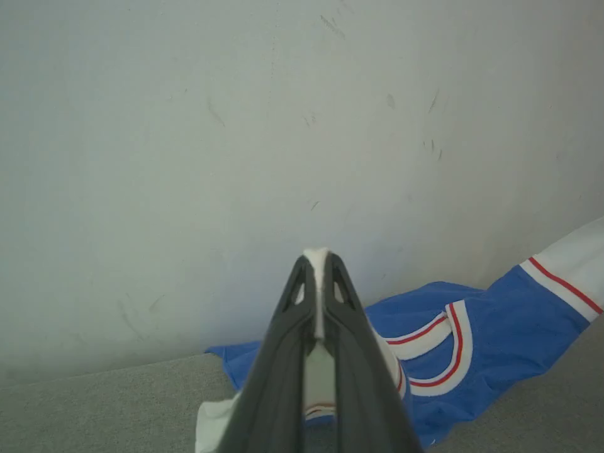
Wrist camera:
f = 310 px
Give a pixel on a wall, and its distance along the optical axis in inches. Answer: (180, 125), 12in
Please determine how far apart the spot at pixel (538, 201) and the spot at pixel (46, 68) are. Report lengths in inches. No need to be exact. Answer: 26in
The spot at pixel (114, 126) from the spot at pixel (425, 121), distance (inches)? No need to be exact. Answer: 13in
